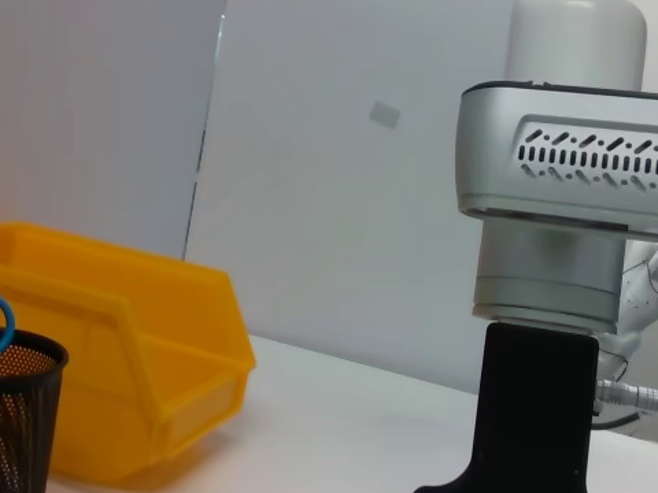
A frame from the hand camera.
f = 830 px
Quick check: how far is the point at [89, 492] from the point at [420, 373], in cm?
44.5 centimeters
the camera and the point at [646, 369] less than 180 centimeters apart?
no
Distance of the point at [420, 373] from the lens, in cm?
87.2 centimeters
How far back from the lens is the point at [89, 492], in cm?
49.4 centimeters
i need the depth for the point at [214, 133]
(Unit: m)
0.917 meters
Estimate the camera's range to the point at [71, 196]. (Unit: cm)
72.0 centimeters
